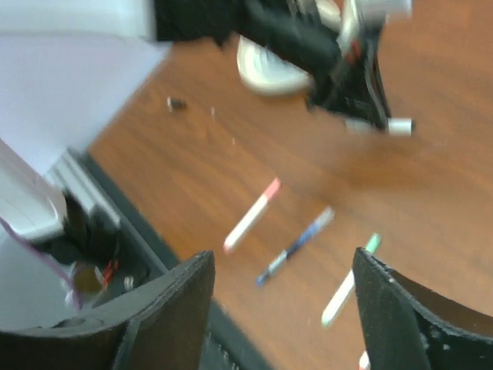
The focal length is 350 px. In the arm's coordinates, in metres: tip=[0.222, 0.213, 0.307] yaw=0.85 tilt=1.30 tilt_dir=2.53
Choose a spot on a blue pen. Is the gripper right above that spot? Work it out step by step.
Blue pen: pixel (318, 224)
Where the gripper would land: (378, 321)
Gap right in the picture ~ -0.065 m
Gap up in the picture ~ 0.127 m
Picture right, in the arm's axes = (cos(yaw), sin(yaw)) = (cos(0.85), sin(0.85)) = (0.660, 0.751)
Picture up, in the arm's axes = (-sin(yaw), cos(yaw)) = (-0.751, 0.660)
Move = gap right * picture right + gap up * picture up = -0.065 * (0.660, 0.751) + 0.127 * (-0.751, 0.660) = (-0.138, 0.035) m
Target = tip + move = (0.222, 0.213) + (-0.138, 0.035) = (0.084, 0.248) m
Length of the move = sqrt((-0.138)**2 + 0.035**2) = 0.142 m
Lined up (within 0.02 m)? 0.142 >= 0.02, so no
